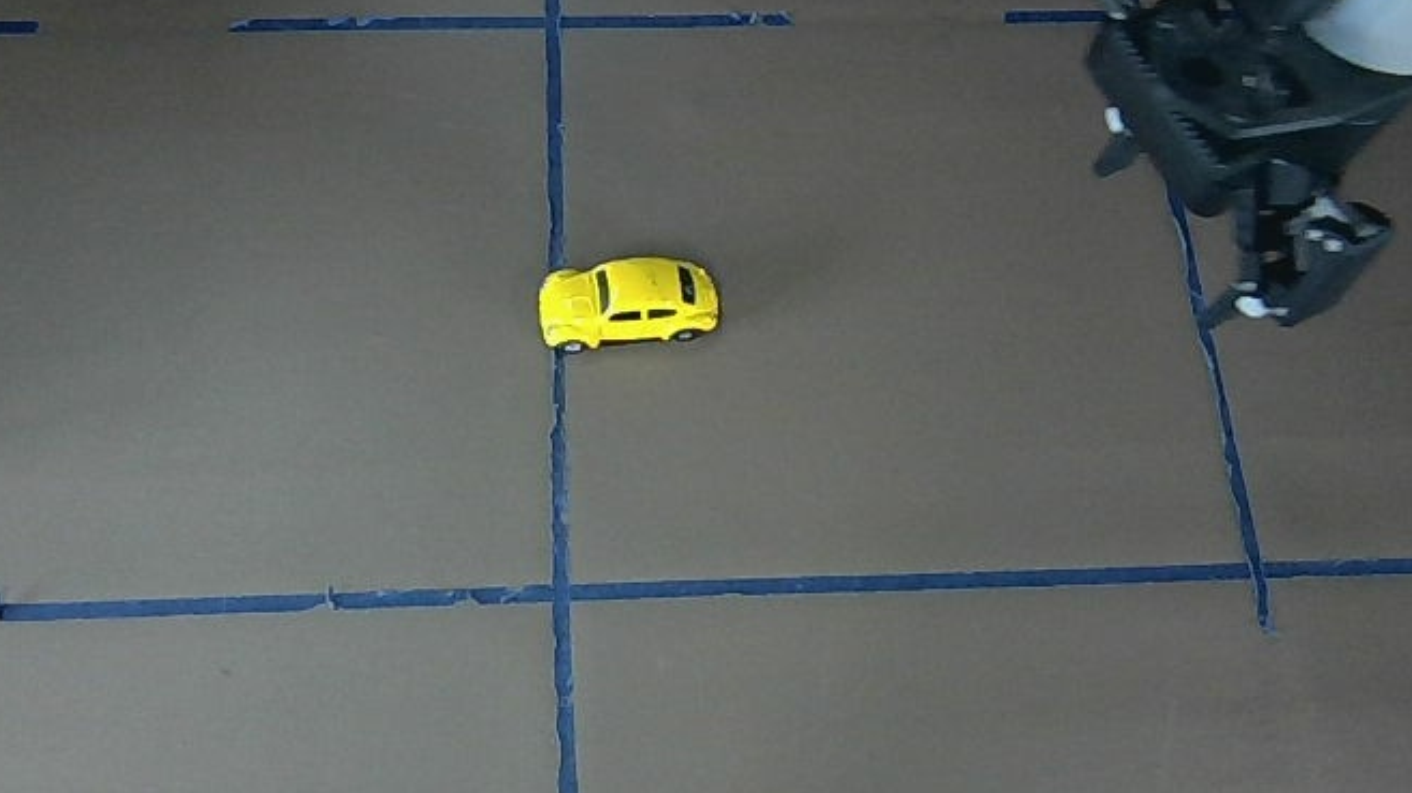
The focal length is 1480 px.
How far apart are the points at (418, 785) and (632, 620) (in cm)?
14.6
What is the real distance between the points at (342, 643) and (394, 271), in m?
0.235
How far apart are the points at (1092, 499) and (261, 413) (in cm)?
49.2
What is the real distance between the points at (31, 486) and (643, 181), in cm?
40.9
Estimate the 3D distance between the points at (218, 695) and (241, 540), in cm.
8.8
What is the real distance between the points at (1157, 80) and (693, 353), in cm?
39.6
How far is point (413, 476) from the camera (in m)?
0.859
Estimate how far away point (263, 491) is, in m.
0.848
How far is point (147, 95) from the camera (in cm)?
96.1
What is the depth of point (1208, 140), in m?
0.536
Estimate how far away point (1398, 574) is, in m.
0.857
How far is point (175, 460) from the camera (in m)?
0.853
